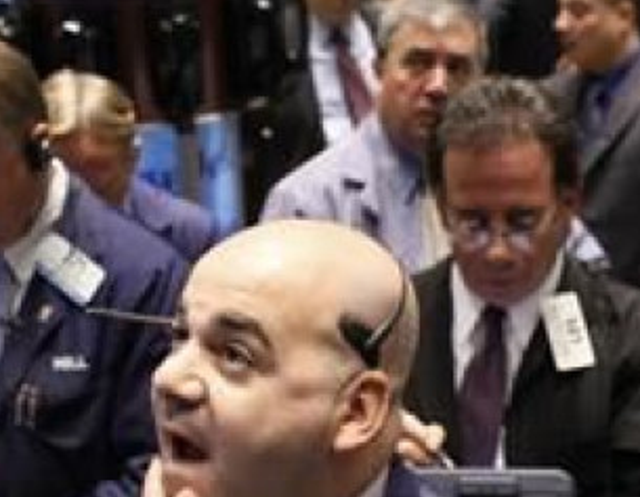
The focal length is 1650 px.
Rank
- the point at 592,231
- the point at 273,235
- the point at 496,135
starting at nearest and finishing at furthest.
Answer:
the point at 273,235 → the point at 496,135 → the point at 592,231

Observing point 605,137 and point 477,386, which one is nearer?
point 477,386

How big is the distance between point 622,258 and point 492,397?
62.4 inches

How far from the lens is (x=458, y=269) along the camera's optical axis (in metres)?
2.36

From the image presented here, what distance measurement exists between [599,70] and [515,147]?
6.08ft

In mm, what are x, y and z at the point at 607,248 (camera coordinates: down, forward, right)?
(0, 3821, 661)

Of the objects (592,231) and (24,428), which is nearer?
(24,428)

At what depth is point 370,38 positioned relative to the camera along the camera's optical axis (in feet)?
15.7

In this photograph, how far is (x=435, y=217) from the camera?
127 inches

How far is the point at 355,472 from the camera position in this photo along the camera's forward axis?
1489 mm

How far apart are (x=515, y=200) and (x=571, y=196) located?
0.41 ft

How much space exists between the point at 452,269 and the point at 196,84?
206cm

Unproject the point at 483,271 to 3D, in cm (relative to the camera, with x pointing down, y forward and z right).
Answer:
(3, 226, 22)

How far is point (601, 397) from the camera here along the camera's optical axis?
225cm

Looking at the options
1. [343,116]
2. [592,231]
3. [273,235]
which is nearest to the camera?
[273,235]

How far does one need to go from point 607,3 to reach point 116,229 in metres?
1.86

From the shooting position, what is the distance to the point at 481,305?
7.61ft

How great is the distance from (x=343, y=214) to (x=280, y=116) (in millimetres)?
1409

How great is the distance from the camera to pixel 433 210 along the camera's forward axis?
10.7ft

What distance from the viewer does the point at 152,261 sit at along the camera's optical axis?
248cm

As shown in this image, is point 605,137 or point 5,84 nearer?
point 5,84

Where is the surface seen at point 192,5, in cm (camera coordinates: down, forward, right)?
(-63, 426, -33)

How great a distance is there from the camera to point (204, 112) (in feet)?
14.4
